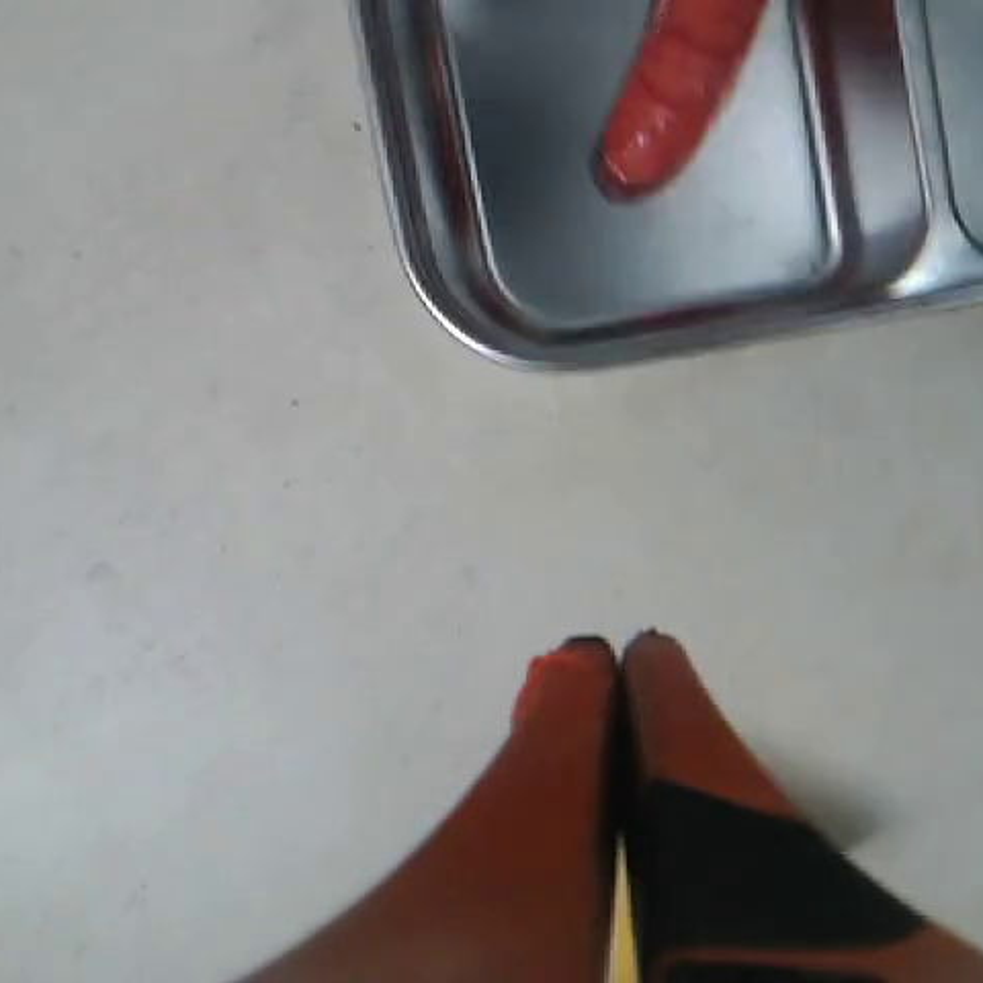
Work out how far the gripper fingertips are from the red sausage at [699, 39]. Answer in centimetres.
19.7

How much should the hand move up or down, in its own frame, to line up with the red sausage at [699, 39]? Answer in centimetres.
up: 7.8

